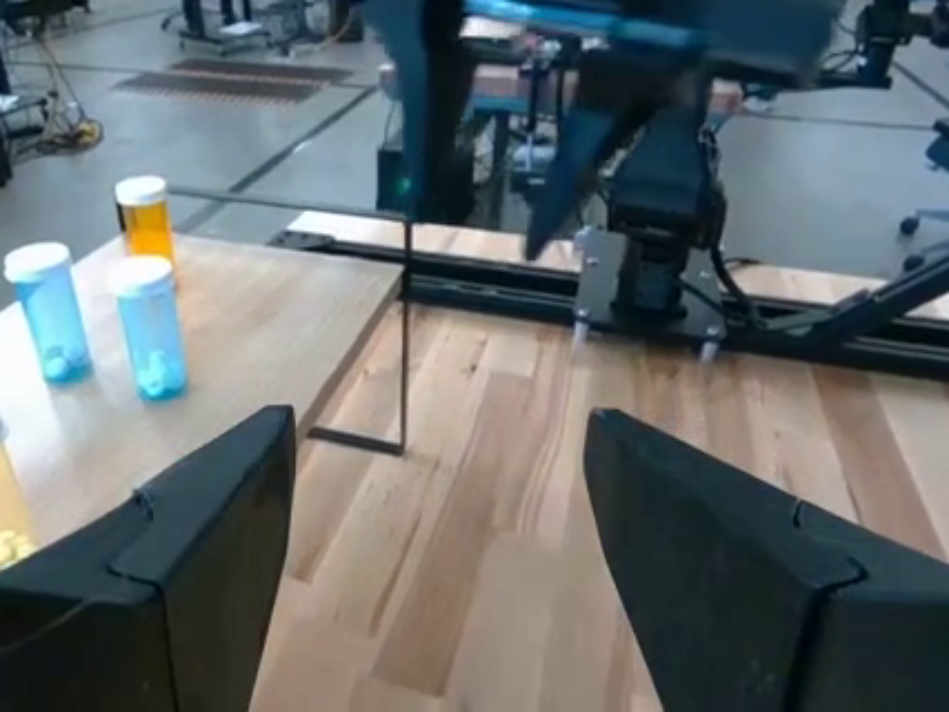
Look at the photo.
<question>I want a half-size crop that excludes the blue bottle located at (41, 263). Which half do I discard, right or left?</question>
<answer>Left.</answer>
<question>Moving sideways at a steady speed, the blue bottle located at (41, 263) would exit the picture slowest by heading which way, right or left?</question>
<answer>Right.</answer>
